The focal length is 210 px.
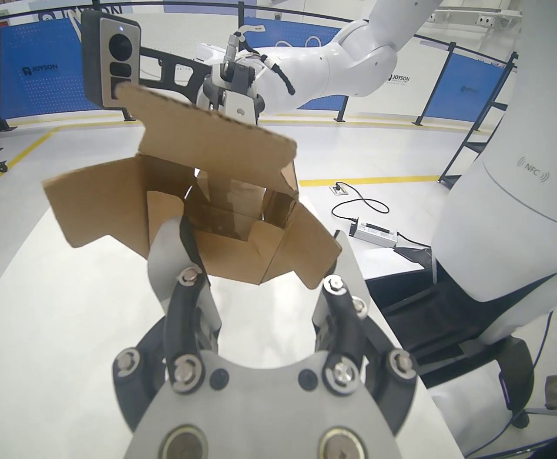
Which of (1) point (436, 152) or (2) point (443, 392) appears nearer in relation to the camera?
(2) point (443, 392)

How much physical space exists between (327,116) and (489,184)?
3.45 meters

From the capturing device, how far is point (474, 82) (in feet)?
9.47

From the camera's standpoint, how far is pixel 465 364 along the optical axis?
1.905 feet

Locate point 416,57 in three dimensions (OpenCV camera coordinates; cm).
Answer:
(206.4, -242.4, 263.6)

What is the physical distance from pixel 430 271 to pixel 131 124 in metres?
3.21

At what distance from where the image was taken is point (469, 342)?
57.6 centimetres

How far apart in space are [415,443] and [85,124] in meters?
3.63

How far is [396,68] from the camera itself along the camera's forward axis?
271.9cm

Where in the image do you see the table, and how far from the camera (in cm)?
[65,330], 25.8 cm

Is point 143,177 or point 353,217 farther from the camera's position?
point 353,217

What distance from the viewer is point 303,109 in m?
3.05

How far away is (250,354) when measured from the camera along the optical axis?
10.36 inches

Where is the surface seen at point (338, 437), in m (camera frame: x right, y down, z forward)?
(0.017, 0.048, 0.045)

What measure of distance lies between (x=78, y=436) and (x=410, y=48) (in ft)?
13.68

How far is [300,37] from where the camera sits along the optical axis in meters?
2.29

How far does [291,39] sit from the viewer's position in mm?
2289

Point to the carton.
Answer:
(226, 142)
